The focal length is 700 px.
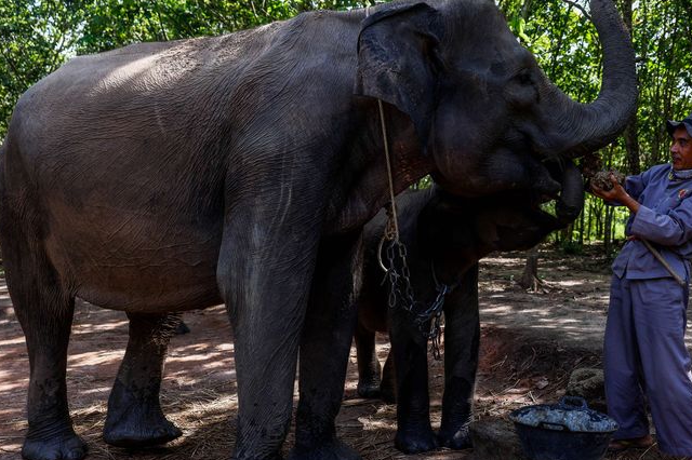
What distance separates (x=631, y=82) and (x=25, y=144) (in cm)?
312

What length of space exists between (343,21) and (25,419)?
3.68 metres

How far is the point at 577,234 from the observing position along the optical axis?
28.1 m

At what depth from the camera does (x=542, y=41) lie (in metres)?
10.0

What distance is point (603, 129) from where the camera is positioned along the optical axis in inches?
128

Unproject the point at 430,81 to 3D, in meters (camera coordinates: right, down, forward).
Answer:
(0.38, -0.67, 3.15)

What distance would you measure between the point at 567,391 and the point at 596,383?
0.68ft

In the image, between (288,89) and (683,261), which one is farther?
(683,261)

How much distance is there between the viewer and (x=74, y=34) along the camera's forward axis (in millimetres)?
15690

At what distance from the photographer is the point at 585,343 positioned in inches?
228

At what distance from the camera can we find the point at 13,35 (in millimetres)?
15106

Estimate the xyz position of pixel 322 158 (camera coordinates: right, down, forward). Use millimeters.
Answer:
(-102, -316, 3077)

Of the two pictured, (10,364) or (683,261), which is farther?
(10,364)

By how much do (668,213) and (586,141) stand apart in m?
0.78

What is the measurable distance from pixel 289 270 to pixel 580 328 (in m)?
4.47

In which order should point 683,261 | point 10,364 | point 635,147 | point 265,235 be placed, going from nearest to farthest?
point 265,235, point 683,261, point 10,364, point 635,147

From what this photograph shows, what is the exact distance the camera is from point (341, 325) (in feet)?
12.2

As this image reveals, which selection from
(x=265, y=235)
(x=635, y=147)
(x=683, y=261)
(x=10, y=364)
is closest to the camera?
(x=265, y=235)

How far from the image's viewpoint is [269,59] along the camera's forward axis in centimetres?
324

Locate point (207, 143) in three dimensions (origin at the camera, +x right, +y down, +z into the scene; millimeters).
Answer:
(-647, -406, 3278)

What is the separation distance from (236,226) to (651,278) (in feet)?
7.29

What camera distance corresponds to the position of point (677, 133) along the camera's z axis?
3.75 meters
